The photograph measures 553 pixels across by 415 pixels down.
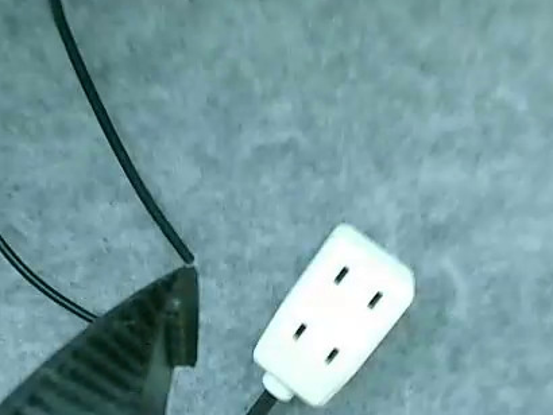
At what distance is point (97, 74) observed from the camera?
19.7 centimetres

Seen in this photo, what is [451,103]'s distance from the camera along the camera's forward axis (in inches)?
7.16

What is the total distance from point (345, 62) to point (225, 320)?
3.79 inches

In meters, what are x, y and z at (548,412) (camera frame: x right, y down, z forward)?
(0.086, 0.065, 0.201)

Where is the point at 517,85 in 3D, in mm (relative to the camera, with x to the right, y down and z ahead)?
(69, -35, 178)

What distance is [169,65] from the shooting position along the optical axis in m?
0.19

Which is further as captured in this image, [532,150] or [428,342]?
[428,342]

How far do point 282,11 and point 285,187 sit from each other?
0.06 m

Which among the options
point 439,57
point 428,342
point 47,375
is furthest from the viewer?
point 428,342

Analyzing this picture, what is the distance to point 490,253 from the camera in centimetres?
19.2

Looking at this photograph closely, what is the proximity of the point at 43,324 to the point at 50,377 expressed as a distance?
14.2 centimetres

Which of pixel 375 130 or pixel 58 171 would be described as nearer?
pixel 375 130

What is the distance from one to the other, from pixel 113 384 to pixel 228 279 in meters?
0.12

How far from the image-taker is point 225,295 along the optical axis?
21.1 centimetres

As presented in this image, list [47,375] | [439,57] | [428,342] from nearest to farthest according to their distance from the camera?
[47,375], [439,57], [428,342]

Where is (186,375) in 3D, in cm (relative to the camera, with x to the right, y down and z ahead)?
(-3.2, 6.0, 22.1)

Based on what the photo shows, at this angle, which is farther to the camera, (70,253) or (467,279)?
(70,253)

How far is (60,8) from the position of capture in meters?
0.19

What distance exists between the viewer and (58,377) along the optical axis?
9.4cm

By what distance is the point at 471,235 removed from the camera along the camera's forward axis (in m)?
0.19

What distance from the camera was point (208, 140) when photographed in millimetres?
197

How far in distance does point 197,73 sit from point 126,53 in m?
0.03
